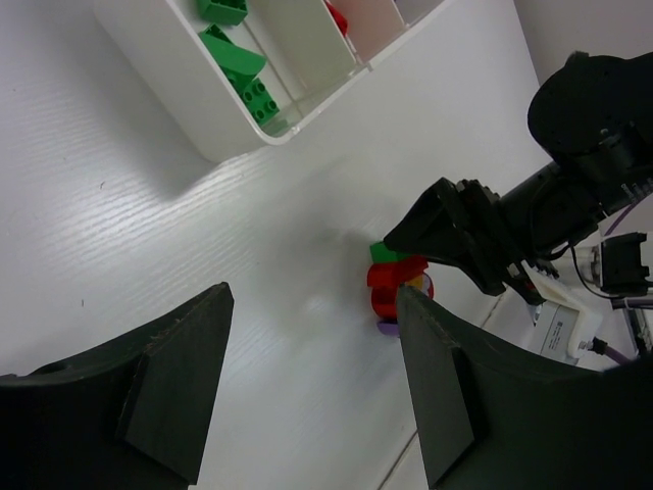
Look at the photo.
1. Check whether the distance from the camera to the spot at pixel (251, 192) is below 200 millimetres.
no
2. Check whether the distance from the camera to the spot at pixel (37, 69) is below 370 millimetres.
yes
3. Check whether the distance from the camera to the spot at pixel (90, 173) is below 100 millimetres.
no
4. Check whether the distance from the camera to the spot at pixel (546, 106) is below 400 millimetres.
yes
5. Check whether the distance from the camera to the spot at pixel (240, 225) is below 190 millimetres.
no
6. Check whether the distance from the camera to the spot at pixel (111, 166) is below 400 millimetres.
yes
7. From where this photo was taken, how far away is the spot at pixel (629, 154), in millimeters? Roughly is fine. Leave out the unit.
226
8. Can you measure the spot at pixel (37, 69) to the spot at pixel (111, 166), in millimeters? Roughly is fine. Leave out the unit.
66
